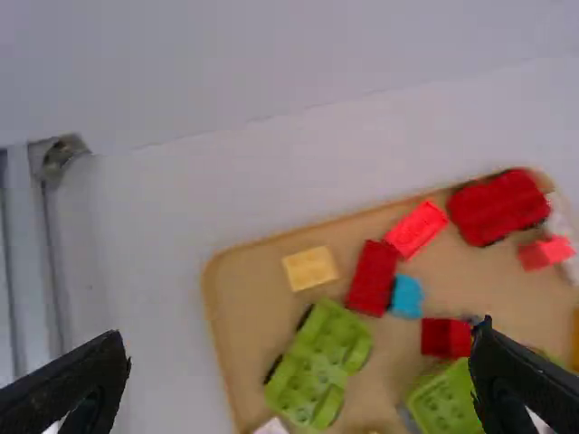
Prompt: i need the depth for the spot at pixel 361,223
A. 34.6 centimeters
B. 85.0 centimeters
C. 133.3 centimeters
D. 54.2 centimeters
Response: A.

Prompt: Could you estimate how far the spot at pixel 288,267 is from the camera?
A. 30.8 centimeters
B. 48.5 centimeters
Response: A.

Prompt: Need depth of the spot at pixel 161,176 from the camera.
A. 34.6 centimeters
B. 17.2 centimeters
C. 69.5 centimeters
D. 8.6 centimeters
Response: A.

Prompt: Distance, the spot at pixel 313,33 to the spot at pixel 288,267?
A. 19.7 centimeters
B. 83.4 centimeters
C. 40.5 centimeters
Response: A.

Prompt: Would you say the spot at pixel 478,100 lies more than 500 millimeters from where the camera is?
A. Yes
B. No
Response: B.

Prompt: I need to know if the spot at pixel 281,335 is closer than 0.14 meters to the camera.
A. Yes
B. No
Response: B.

